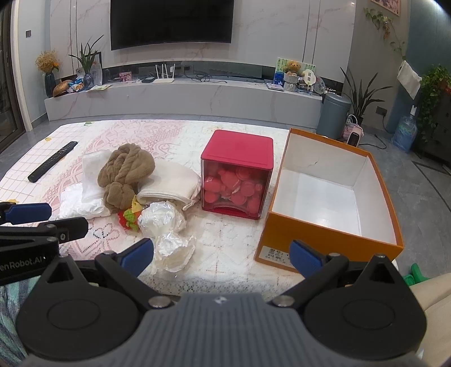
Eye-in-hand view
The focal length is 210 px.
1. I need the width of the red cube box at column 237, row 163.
approx. 4.4 inches
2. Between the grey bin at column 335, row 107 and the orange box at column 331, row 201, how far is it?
approx. 54.8 inches
